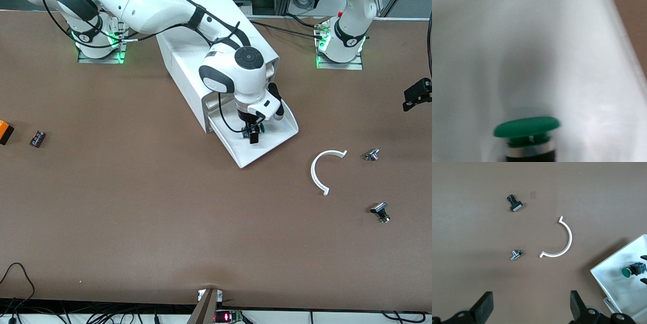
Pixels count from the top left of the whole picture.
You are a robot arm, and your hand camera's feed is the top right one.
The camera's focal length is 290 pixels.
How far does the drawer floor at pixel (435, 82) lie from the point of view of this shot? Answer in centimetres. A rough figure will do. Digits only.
21
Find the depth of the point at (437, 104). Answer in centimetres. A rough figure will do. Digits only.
21
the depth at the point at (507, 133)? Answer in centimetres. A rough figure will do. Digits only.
18
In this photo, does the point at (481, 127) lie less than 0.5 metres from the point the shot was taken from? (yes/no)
yes
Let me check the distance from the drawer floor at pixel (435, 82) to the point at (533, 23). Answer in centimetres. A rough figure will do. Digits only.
8
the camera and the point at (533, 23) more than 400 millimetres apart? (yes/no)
no
